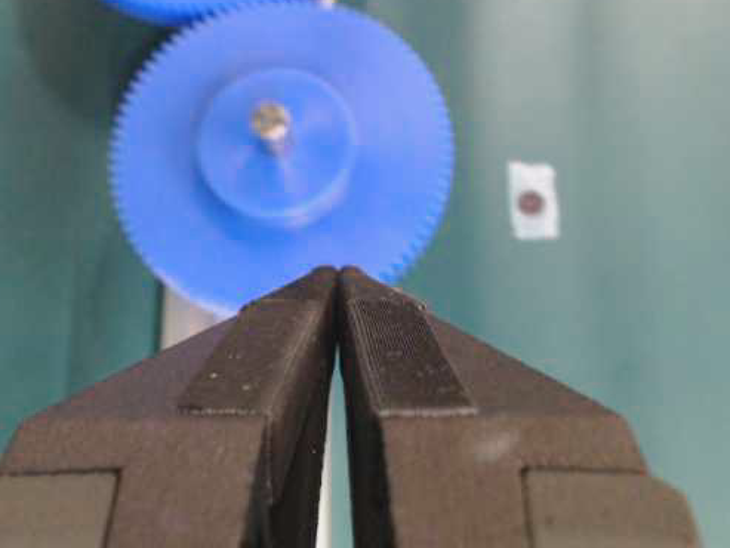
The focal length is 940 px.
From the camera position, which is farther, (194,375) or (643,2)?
(643,2)

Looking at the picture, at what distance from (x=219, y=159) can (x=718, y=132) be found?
208 mm

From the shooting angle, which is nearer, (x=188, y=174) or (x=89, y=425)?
(x=89, y=425)

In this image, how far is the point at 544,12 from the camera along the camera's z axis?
407mm

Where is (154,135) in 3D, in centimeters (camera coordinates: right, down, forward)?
(-7.7, -5.0, 34.2)

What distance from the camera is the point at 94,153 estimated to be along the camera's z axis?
0.40 metres

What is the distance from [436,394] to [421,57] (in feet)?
1.08

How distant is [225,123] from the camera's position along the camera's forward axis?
33.0 centimetres

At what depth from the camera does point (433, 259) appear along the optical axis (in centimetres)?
38.0

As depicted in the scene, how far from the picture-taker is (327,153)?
32.6 cm

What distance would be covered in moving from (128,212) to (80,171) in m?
0.08

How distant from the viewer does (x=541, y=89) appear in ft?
1.30

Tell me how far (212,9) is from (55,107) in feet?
0.32

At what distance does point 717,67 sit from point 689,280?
0.10 meters

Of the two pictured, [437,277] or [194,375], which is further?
[437,277]

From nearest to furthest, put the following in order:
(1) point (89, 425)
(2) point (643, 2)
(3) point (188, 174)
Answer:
(1) point (89, 425) → (3) point (188, 174) → (2) point (643, 2)

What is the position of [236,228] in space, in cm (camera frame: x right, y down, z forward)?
(-4.5, -1.6, 33.2)

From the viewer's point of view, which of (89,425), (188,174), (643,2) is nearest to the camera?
(89,425)

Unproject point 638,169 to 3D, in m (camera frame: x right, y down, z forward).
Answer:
(0.113, -0.043, 0.387)

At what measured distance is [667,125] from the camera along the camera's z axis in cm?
39.2

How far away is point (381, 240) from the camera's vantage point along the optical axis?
329mm

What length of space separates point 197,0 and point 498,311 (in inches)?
6.59

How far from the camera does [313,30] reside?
1.150ft
